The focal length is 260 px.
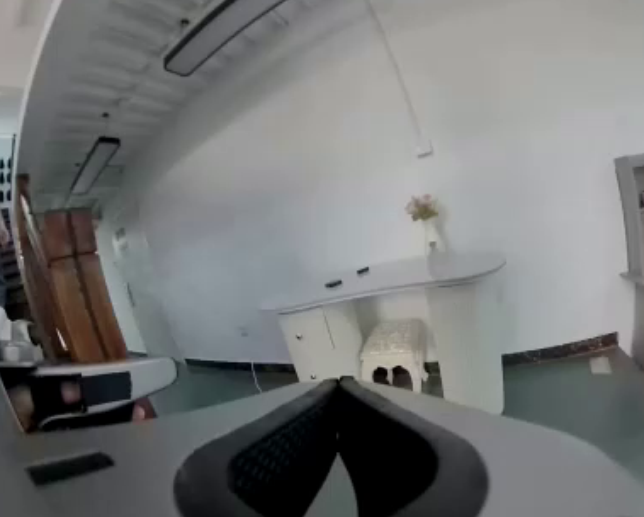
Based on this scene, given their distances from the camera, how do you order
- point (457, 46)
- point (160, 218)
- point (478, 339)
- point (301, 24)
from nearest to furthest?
1. point (478, 339)
2. point (457, 46)
3. point (301, 24)
4. point (160, 218)

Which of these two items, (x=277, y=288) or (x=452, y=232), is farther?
(x=277, y=288)

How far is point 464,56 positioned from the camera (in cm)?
100.1

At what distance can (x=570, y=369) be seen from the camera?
3.074ft

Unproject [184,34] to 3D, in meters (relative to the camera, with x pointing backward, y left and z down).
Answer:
(-1.219, 0.909, -1.406)

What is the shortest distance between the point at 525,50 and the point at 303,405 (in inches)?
66.72

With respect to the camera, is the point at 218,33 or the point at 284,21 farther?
the point at 284,21

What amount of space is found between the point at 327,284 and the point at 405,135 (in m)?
0.894

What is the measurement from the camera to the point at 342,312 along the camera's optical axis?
1.189 meters

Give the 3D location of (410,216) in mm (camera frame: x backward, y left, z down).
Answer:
(-1323, -476, -225)

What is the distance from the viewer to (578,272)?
37.53 inches

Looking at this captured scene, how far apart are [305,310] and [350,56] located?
1.450 meters

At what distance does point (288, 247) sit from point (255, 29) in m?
1.537

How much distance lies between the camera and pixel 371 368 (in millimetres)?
1154

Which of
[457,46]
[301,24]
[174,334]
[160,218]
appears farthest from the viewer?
[174,334]

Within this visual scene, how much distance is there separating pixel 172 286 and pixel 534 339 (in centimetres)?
306.3

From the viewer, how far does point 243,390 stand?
1.928 m

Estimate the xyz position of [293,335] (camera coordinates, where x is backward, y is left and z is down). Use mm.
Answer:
(-1166, 136, 358)

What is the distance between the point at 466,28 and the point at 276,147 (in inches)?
53.06

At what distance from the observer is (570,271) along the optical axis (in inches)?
38.38

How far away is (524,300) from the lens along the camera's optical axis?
111.5 centimetres

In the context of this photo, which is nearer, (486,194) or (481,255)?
(481,255)

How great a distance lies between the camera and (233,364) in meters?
2.286
